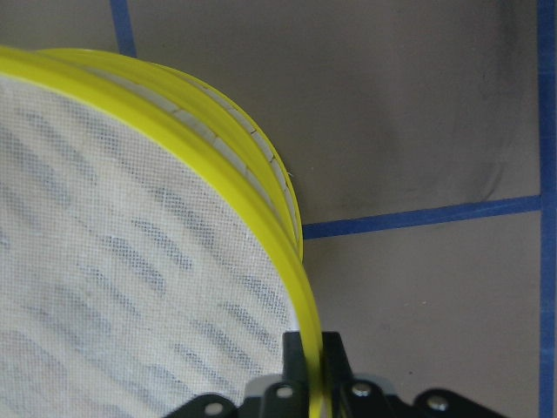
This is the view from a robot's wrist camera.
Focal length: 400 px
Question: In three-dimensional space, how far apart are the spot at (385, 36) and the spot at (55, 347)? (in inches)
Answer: 9.0 inches

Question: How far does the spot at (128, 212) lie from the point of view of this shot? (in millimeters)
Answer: 151 millimeters

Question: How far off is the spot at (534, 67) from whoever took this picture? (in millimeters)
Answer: 229 millimeters

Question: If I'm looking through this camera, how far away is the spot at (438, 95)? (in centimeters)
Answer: 23.5 centimeters

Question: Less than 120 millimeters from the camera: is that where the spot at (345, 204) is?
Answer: no

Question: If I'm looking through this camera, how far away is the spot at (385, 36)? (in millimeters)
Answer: 229 millimeters

